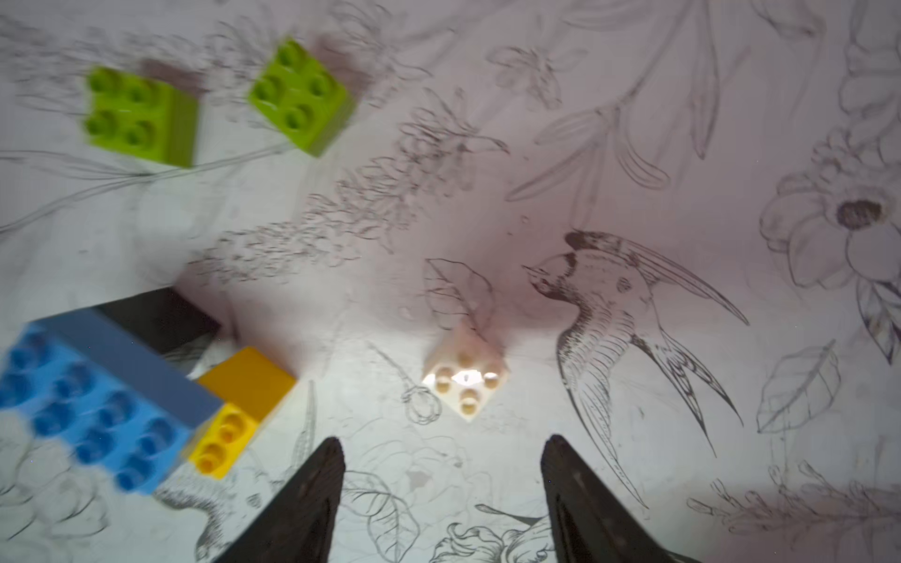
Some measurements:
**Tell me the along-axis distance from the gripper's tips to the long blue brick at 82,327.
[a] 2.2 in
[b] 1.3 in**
b

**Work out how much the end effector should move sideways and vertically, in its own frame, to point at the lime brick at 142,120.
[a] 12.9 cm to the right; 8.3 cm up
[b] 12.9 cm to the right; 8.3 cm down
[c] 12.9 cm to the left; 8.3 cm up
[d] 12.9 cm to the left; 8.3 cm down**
c

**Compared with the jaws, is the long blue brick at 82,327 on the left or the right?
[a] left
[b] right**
a

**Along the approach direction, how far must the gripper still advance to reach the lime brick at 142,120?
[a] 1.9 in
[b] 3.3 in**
b

